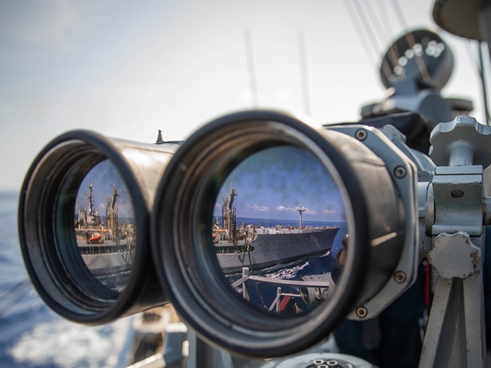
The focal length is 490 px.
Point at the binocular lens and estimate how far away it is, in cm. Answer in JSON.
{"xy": [260, 232], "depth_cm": 39.2}
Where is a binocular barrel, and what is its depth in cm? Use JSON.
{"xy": [92, 225], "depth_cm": 42.9}
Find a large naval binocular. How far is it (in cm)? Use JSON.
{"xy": [248, 222], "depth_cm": 39.3}
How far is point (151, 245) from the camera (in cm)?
35.0
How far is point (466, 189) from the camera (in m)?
0.430
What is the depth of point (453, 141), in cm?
50.1
